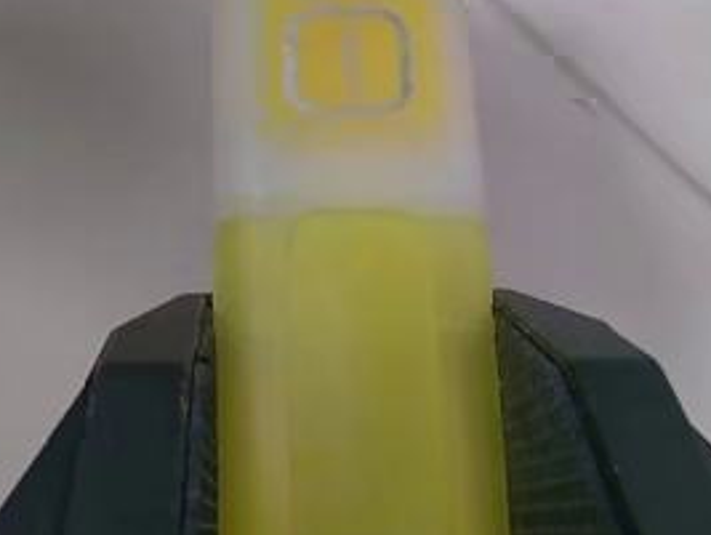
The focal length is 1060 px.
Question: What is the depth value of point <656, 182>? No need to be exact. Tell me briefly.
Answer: About 28 centimetres from the camera.

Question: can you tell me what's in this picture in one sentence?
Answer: a yellow-green object with a whitish section near the top sits between two dark gripper fingers, with a pale greyish surface behind it.

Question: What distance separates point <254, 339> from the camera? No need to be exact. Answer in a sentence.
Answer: The camera is 9 centimetres from point <254, 339>.

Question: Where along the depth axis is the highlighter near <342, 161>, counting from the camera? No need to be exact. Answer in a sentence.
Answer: It's roughly 10 centimetres from the lens.

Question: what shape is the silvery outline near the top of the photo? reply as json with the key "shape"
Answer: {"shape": "rounded square"}

